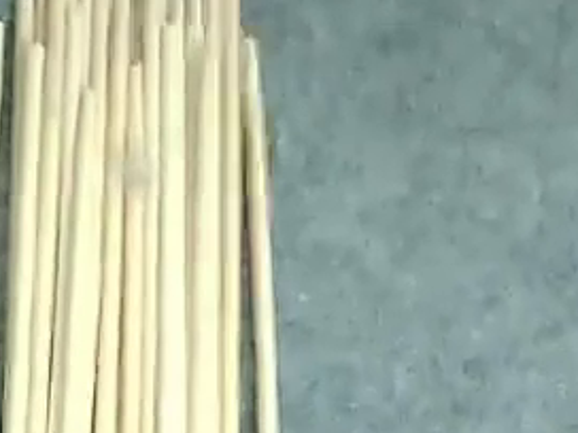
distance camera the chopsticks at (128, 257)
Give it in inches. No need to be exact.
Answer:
Close to 11 inches.
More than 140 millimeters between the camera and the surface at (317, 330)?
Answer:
yep
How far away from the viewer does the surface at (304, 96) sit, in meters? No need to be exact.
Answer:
It's roughly 0.30 meters from the lens.
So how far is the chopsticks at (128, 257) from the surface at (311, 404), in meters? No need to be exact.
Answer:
approx 0.07 meters
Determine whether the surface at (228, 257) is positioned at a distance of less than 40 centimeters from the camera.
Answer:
yep
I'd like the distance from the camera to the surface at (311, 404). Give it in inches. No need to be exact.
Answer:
It's about 11 inches away.
